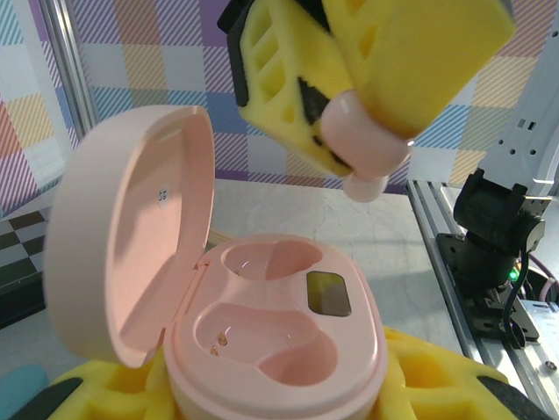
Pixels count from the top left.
Determine whether the case @ (x=280, y=329) or point (x=512, y=377) is closer to the camera.
Answer: The case @ (x=280, y=329).
What's the camera depth reading for point (x=240, y=330), in centimetres? Roughly is fine.
Answer: 8cm.
depth from camera for point (x=348, y=84)
In centimetres, please. Roughly is fine.
Answer: 10cm.
Depth of point (x=329, y=314) from the viewer, in centimetres? Roughly is fine.
Answer: 8cm.
